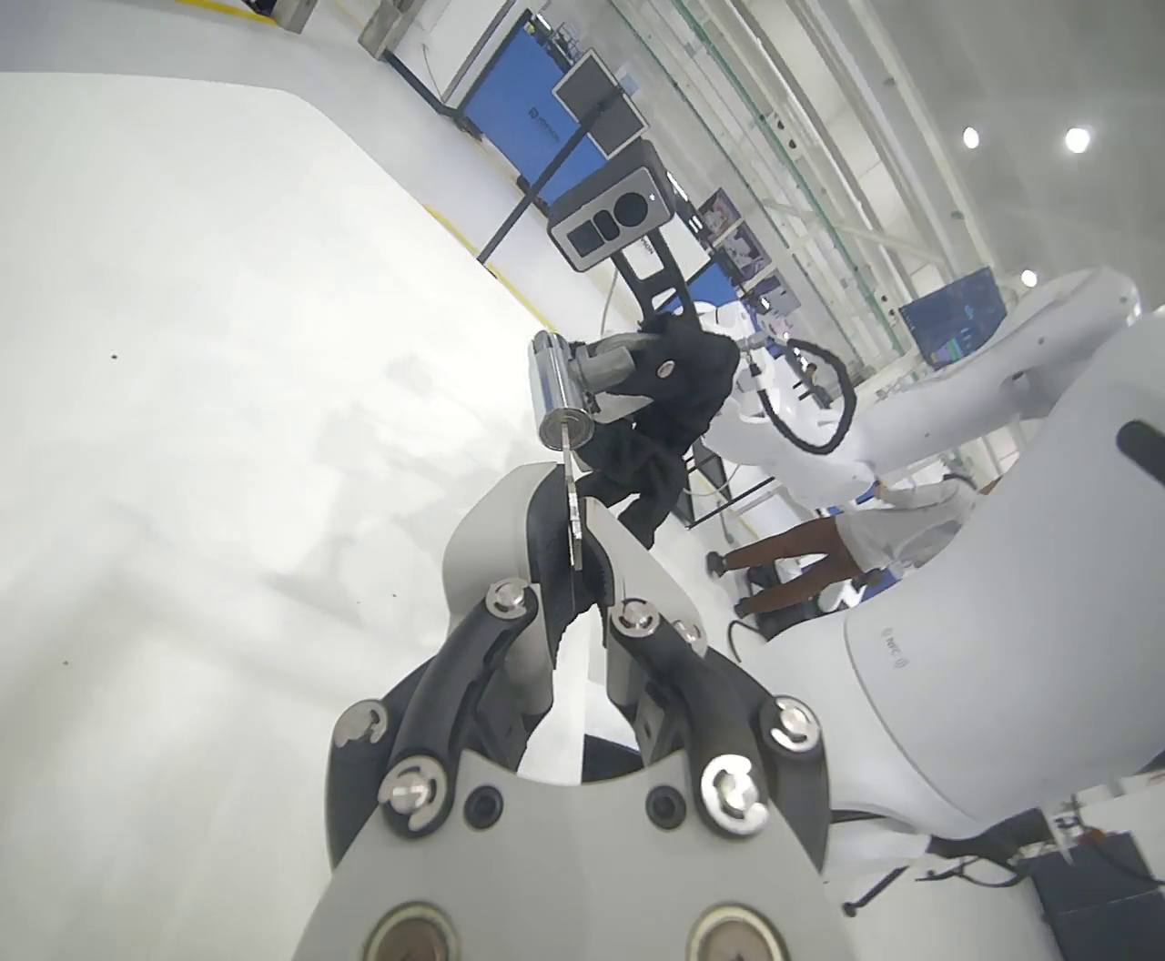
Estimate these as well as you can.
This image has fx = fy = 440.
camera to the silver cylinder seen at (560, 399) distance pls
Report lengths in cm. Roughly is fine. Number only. 13
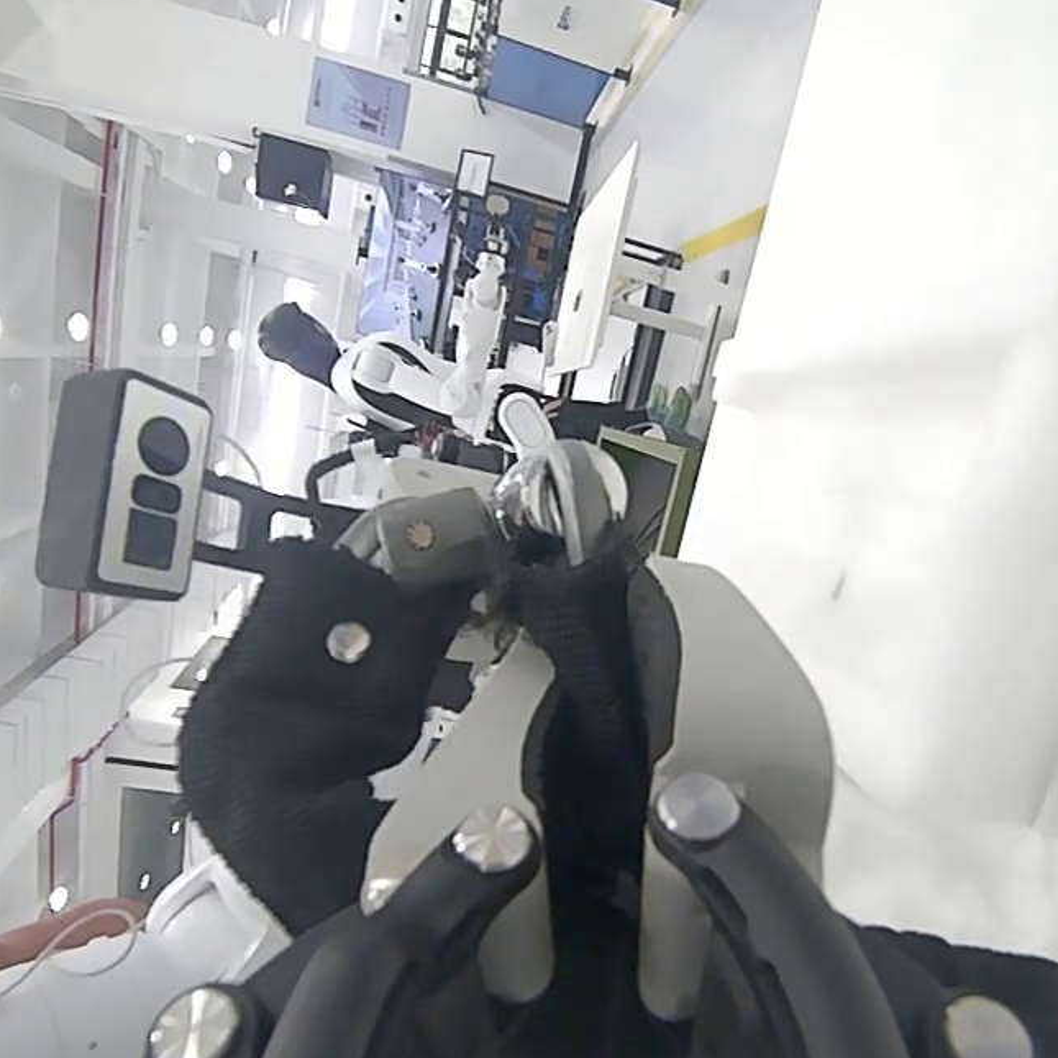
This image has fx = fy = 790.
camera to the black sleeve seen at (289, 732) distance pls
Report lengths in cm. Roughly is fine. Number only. 11
